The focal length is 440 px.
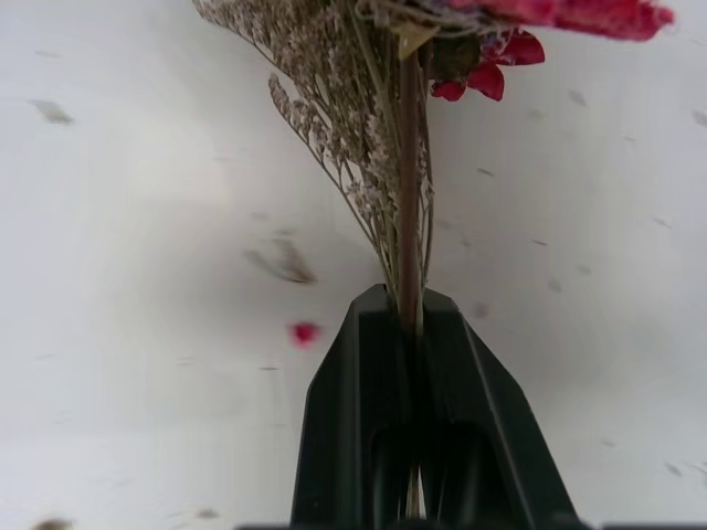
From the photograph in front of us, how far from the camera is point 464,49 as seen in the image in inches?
3.08

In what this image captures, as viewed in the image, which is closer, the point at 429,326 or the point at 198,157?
the point at 429,326

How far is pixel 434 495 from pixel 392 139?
61mm

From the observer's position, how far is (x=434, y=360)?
0.229ft

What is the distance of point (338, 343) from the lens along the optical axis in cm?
7.3

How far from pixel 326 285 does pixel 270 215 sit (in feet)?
0.071

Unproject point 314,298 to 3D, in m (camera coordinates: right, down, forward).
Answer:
(-0.010, 0.008, 0.106)

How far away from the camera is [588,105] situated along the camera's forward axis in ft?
0.353

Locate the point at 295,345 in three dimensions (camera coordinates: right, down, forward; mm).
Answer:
(-14, 19, 106)

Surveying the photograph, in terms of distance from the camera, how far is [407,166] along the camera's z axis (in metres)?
0.078

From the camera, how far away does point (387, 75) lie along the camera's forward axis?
0.254 feet

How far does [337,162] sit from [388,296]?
29 mm

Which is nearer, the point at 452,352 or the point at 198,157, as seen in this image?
the point at 452,352

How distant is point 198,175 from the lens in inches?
4.04

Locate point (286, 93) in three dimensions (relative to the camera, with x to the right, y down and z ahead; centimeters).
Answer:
(-1.4, -3.7, 9.3)

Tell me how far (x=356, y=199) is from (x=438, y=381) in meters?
0.039

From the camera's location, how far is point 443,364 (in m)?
0.069

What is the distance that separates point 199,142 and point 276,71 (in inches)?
0.97

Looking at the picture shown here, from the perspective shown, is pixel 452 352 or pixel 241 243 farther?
pixel 241 243

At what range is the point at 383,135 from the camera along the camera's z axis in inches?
3.11
